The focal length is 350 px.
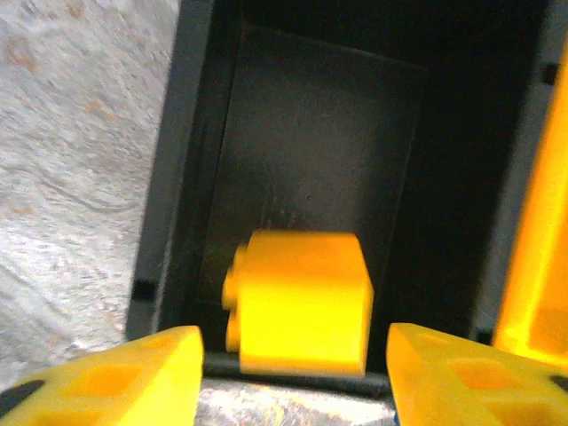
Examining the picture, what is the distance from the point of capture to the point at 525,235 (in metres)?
0.115

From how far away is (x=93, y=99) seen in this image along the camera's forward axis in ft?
0.559

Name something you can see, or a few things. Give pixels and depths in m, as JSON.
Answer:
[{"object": "black bin", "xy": [319, 151], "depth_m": 0.182}, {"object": "blurred yellow brick", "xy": [302, 302], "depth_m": 0.111}]

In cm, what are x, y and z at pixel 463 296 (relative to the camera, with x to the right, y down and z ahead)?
(6.3, 3.0, 12.4)

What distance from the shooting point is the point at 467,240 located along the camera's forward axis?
0.129 metres

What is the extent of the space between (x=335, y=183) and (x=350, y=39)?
0.072m

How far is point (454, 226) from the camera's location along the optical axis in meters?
0.138

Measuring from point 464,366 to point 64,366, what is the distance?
0.263ft

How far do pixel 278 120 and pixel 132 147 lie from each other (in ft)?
0.245

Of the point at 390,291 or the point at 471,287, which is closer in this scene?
the point at 471,287

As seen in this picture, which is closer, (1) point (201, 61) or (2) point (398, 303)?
(1) point (201, 61)

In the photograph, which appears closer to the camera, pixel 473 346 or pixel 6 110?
pixel 473 346

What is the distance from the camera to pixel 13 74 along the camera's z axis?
0.543 ft

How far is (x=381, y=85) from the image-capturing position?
0.597 ft

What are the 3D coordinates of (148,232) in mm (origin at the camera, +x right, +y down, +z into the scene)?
(-42, 6, 103)

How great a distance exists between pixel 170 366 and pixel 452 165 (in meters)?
0.131

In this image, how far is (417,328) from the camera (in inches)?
3.31

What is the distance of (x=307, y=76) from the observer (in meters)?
0.178
